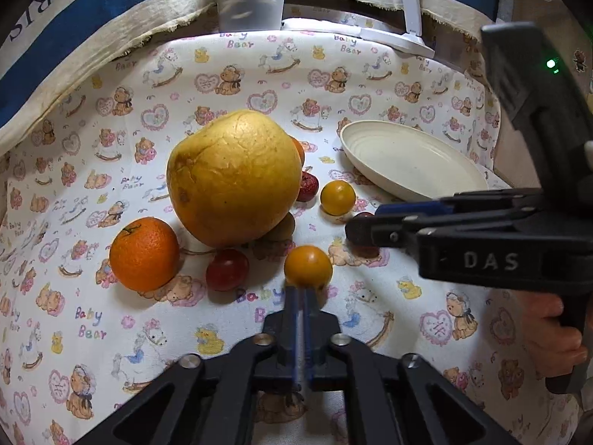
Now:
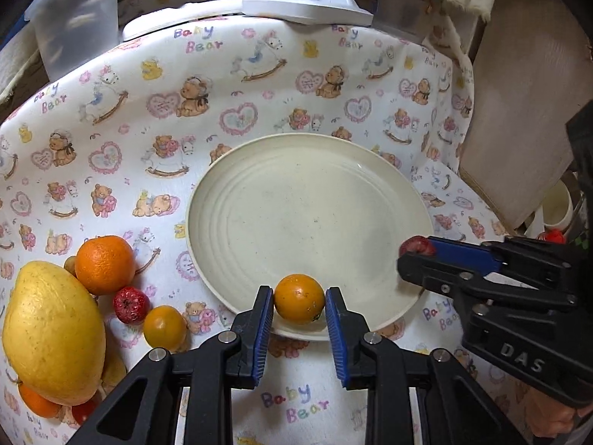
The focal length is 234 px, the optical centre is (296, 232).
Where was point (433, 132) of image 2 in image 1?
[474, 139]
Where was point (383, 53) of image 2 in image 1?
[442, 77]
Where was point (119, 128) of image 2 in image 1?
[283, 83]
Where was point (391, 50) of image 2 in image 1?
[447, 75]
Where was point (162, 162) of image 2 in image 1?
[304, 118]
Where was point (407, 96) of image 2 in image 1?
[456, 108]
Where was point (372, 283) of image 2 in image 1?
hidden
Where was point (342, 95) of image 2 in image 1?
[418, 102]
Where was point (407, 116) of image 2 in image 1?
[457, 123]
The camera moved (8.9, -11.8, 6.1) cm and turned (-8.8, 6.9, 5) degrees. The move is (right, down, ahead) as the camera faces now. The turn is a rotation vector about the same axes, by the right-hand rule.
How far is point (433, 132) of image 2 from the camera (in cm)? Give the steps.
Match in image 1: (474, 139)
Lens distortion: too large to triangulate
Depth by eye ≈ 26.7 cm
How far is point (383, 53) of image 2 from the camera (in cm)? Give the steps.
Match in image 1: (442, 77)
Lens distortion: too large to triangulate
Depth by eye ≈ 17.8 cm
